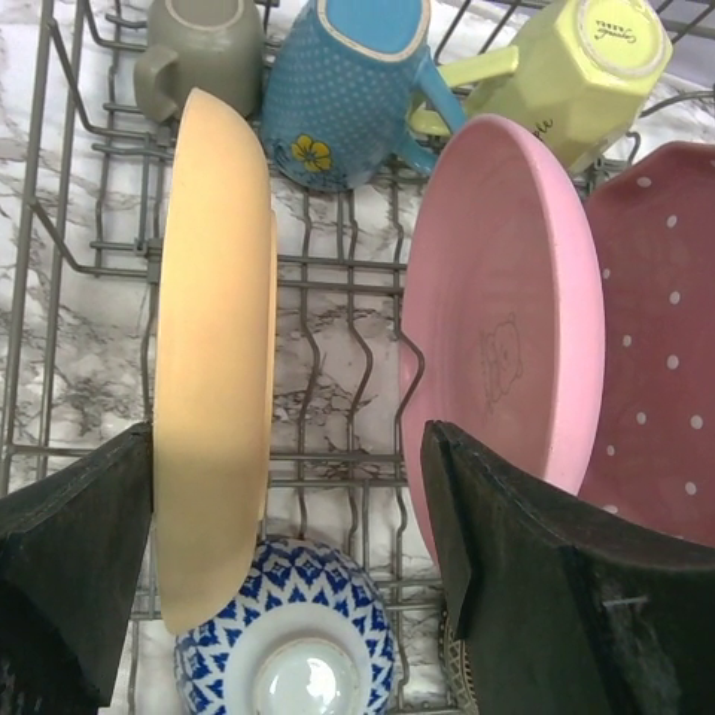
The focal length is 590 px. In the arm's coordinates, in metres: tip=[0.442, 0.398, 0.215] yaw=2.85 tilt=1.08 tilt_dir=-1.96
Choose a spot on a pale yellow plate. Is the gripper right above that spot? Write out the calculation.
Pale yellow plate: at (218, 274)
Going straight down, the gripper lands at: (254, 461)
Error right in the picture ≈ -0.021 m
Error up in the picture ≈ 0.036 m
Picture right, in the arm's axes = (cos(yaw), sin(yaw)) = (cos(2.85), sin(2.85)) = (-0.958, 0.287)
Picture up, in the arm's axes = (-sin(yaw), cos(yaw)) = (-0.287, -0.958)
Move = error right * picture right + error up * picture up = -0.021 * (-0.958, 0.287) + 0.036 * (-0.287, -0.958) = (0.010, -0.041) m
New position = tip + move = (0.442, 0.398) + (0.010, -0.041) = (0.452, 0.357) m
Length of the move = sqrt(0.010^2 + (-0.041)^2) = 0.042 m
Lined up (within 0.02 m)? 0.042 >= 0.02, so no
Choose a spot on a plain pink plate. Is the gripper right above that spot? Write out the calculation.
Plain pink plate: at (502, 312)
Going straight down, the gripper lands at: (254, 461)
Error right in the picture ≈ 0.105 m
Error up in the picture ≈ 0.063 m
Picture right, in the arm's axes = (cos(yaw), sin(yaw)) = (cos(2.85), sin(2.85)) = (-0.958, 0.287)
Picture up, in the arm's axes = (-sin(yaw), cos(yaw)) = (-0.287, -0.958)
Move = error right * picture right + error up * picture up = 0.105 * (-0.958, 0.287) + 0.063 * (-0.287, -0.958) = (-0.119, -0.030) m
New position = tip + move = (0.442, 0.398) + (-0.119, -0.030) = (0.323, 0.368) m
Length of the move = sqrt((-0.119)^2 + (-0.030)^2) = 0.123 m
Lined up (within 0.02 m)? 0.123 >= 0.02, so no
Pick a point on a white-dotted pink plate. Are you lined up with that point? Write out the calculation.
White-dotted pink plate: at (691, 227)
Going straight down, the gripper lands at: (254, 461)
Error right in the picture ≈ 0.199 m
Error up in the picture ≈ 0.105 m
Picture right, in the arm's axes = (cos(yaw), sin(yaw)) = (cos(2.85), sin(2.85)) = (-0.958, 0.287)
Picture up, in the arm's axes = (-sin(yaw), cos(yaw)) = (-0.287, -0.958)
Move = error right * picture right + error up * picture up = 0.199 * (-0.958, 0.287) + 0.105 * (-0.287, -0.958) = (-0.221, -0.043) m
New position = tip + move = (0.442, 0.398) + (-0.221, -0.043) = (0.221, 0.355) m
Length of the move = sqrt((-0.221)^2 + (-0.043)^2) = 0.225 m
Lined up (within 0.02 m)? 0.225 >= 0.02, so no
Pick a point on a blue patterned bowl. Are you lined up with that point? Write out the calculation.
Blue patterned bowl: at (301, 644)
Going straight down, the gripper lands at: (254, 461)
Error right in the picture ≈ 0.018 m
Error up in the picture ≈ -0.083 m
Picture right, in the arm's axes = (cos(yaw), sin(yaw)) = (cos(2.85), sin(2.85)) = (-0.958, 0.287)
Picture up, in the arm's axes = (-sin(yaw), cos(yaw)) = (-0.287, -0.958)
Move = error right * picture right + error up * picture up = 0.018 * (-0.958, 0.287) + (-0.083) * (-0.287, -0.958) = (0.007, 0.085) m
New position = tip + move = (0.442, 0.398) + (0.007, 0.085) = (0.449, 0.483) m
Length of the move = sqrt(0.007^2 + 0.085^2) = 0.085 m
Lined up (within 0.02 m)? 0.085 >= 0.02, so no
